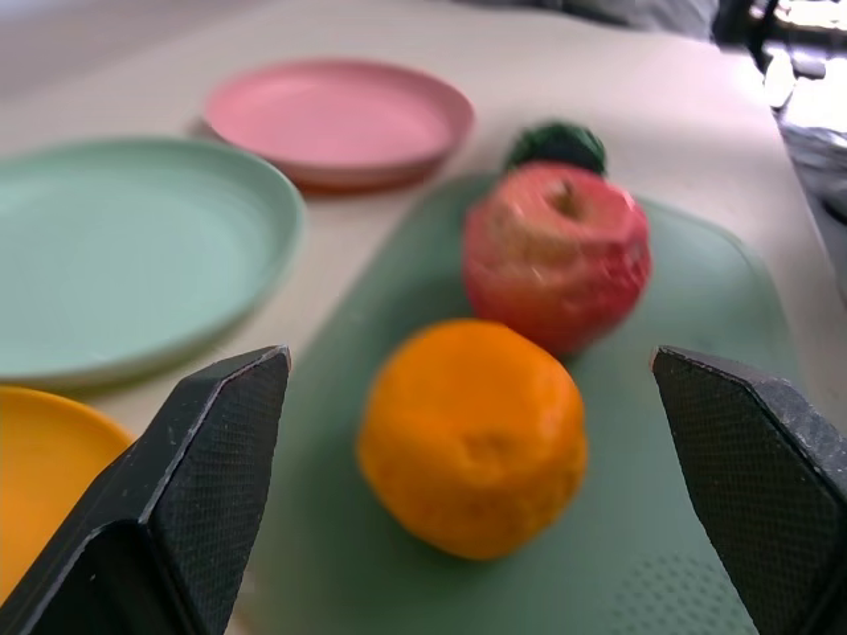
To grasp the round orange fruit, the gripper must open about 7 cm.
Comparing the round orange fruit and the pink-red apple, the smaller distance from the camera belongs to the round orange fruit.
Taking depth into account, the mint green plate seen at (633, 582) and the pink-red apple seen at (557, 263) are 11 cm apart.
